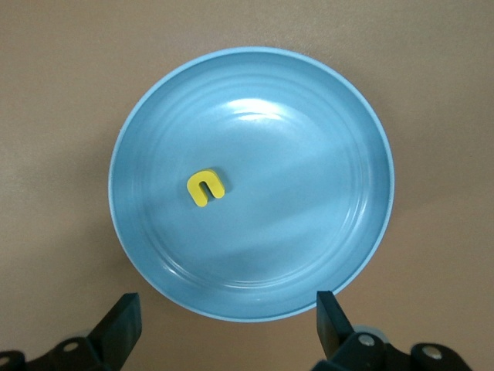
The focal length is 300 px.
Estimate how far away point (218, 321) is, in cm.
26.2
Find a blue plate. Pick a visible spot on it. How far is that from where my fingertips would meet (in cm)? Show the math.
Where the fingertips would meet: at (229, 295), depth: about 16.4 cm
Blue plate: at (292, 141), depth: about 21.8 cm
Ahead = object depth - fingertip depth = 21.8 - 16.4 = 5.4 cm
Right of the fingertips: about 4.3 cm
Down from the fingertips: about -9.3 cm
Total distance = sqrt(ahead^2 + right^2 + down^2) = sqrt(5.4^2 + 4.3^2 + (-9.3)^2) = 11.6 cm
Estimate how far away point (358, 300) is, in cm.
26.3
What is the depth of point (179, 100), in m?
0.200
